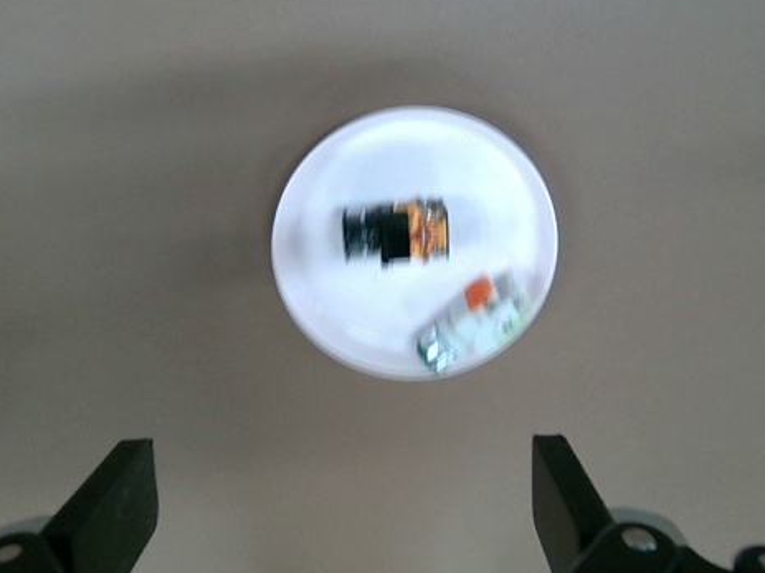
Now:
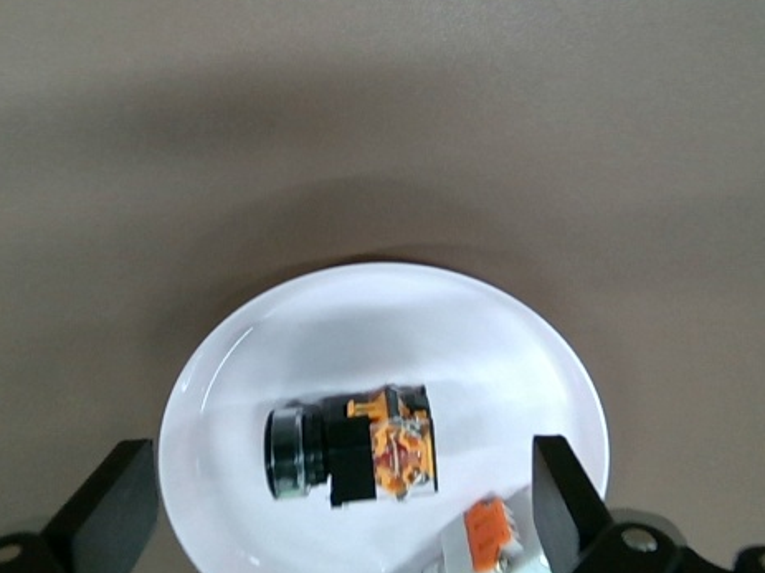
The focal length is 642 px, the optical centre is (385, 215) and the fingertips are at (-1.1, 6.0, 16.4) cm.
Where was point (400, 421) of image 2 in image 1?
[427, 212]
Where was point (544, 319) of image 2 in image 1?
[520, 152]
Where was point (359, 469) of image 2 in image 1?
[401, 240]
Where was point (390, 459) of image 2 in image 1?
[420, 236]
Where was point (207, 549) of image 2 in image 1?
[300, 304]
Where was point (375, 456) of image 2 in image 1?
[411, 234]
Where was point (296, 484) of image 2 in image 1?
[361, 252]
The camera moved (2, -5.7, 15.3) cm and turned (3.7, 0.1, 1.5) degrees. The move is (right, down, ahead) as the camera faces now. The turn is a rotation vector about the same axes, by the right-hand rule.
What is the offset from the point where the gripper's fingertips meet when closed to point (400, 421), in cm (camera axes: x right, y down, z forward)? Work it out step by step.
Same point in image 1: (427, 212)
Lens distortion: small
Corrected for the turn = (427, 212) rotated by (-3.7, -0.1, -1.5) degrees = (426, 252)
Shift in y = 252 - 421 = -169 px
Pixels from centre = 252 - 215 = 37 px
Depth = (focal length * move down - pixels from centre * move ahead) / shift = (642 * (-5.7) - 37 * 15.3) / (-169) = (-3659.4 - 566.1) / (-169) = -4225.5 / (-169) = 25.0 cm
Right of the camera = (x - centre x) * depth / focal length = (400 - 385) * 25.0 / 642 = 0.6 cm
Down from the camera = (y - centre y) * depth / focal length = (421 - 215) * 25.0 / 642 = 8.0 cm
From the fingertips = (right, down, depth) - fingertips = (0.6, 8.0, 25.0) - (-1.1, 6.0, 16.4) = (1.7, 2.0, 8.6) cm
Would closing now pinch that exact spot? no
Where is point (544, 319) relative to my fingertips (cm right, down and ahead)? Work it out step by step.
Same point in image 1: (520, 152)
Lens distortion: small
Corrected for the turn = (520, 152) rotated by (-3.7, -0.1, -1.5) degrees = (517, 190)
Shift in y = 190 - 319 = -129 px
Pixels from centre = 190 - 215 = -25 px
Depth = (focal length * move down - pixels from centre * move ahead) / shift = (642 * (-5.7) - (-25) * 15.3) / (-129) = (-3659.4 - (-382.5)) / (-129) = -3276.9 / (-129) = 25.4 cm
Right of the camera = (x - centre x) * depth / focal length = (544 - 385) * 25.4 / 642 = 6.3 cm
Down from the camera = (y - centre y) * depth / focal length = (319 - 215) * 25.4 / 642 = 4.1 cm
From the fingertips = (right, down, depth) - fingertips = (6.3, 4.1, 25.4) - (-1.1, 6.0, 16.4) = (7.4, -1.9, 9.0) cm
Would closing now pinch that exact spot? no
